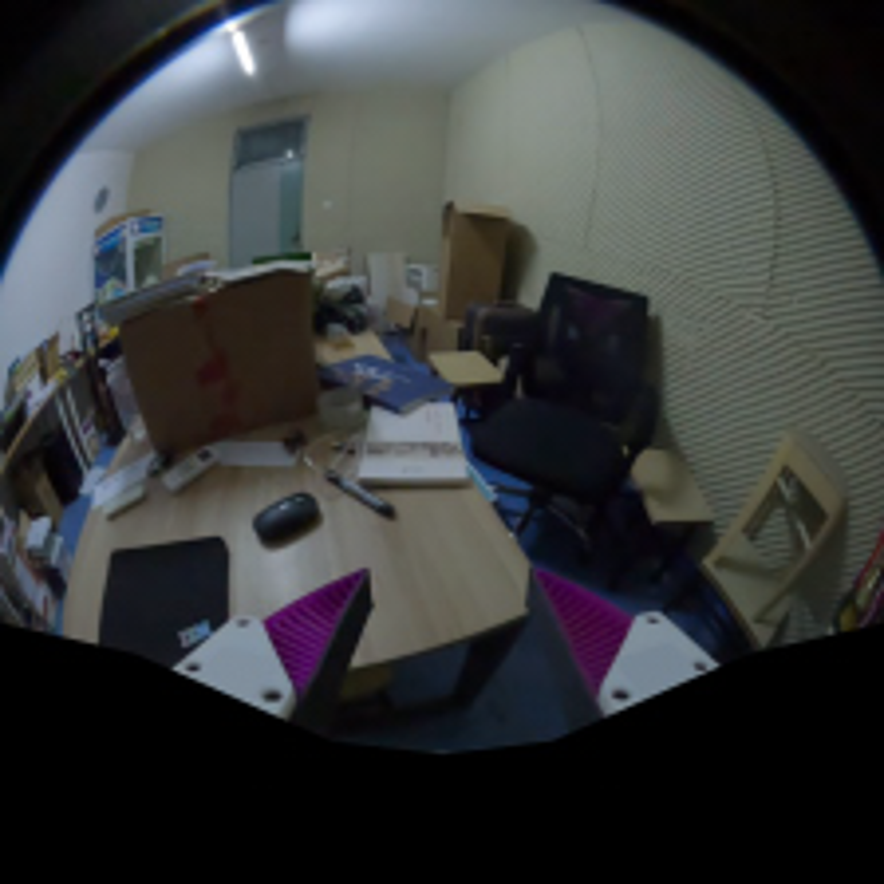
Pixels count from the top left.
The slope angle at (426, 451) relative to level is 1 degree.
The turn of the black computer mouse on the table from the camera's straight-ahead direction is 51 degrees.
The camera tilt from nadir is 54 degrees.
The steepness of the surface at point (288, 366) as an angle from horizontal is 89 degrees.
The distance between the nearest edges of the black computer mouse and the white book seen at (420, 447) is 88 mm.
